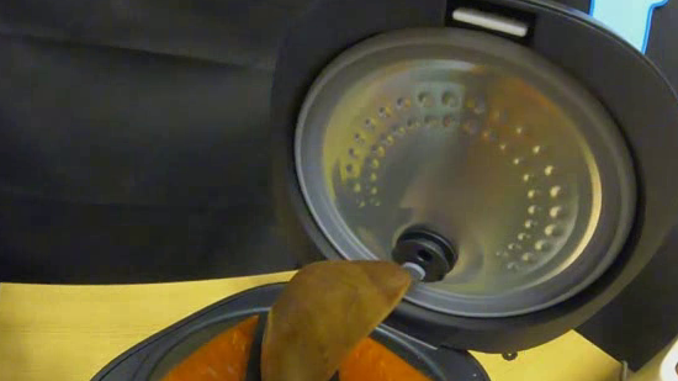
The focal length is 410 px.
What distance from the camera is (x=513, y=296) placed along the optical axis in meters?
0.228

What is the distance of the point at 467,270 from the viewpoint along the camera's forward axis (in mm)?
248

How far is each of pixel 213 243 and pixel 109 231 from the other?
340mm

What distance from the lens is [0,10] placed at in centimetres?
53.1

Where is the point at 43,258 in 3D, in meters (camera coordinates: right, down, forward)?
(-0.829, 0.253, 0.882)

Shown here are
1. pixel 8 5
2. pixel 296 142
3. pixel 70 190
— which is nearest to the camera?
pixel 296 142

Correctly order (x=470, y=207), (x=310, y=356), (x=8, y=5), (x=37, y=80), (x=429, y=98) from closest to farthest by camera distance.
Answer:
(x=310, y=356), (x=429, y=98), (x=470, y=207), (x=8, y=5), (x=37, y=80)

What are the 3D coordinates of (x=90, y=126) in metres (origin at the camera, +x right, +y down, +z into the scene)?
(-0.634, -0.173, 0.851)

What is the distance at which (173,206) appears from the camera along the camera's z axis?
1.154m

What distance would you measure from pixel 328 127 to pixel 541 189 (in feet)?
0.448

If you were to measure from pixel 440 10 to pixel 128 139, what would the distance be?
1.017 meters

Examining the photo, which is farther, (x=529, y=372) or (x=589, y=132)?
(x=529, y=372)

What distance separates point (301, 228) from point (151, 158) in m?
0.910

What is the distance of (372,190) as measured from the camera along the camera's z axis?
260mm

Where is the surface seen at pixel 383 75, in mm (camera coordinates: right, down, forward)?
(25, -68, 199)

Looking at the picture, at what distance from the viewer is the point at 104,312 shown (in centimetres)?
44.0

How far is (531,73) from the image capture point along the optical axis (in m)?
0.149

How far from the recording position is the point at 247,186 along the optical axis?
3.487 feet

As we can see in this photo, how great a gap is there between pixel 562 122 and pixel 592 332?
69.3cm

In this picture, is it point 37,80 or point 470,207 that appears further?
point 37,80

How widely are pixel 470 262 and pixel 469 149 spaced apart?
0.090m

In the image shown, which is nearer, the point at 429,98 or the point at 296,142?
the point at 429,98

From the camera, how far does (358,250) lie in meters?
0.295
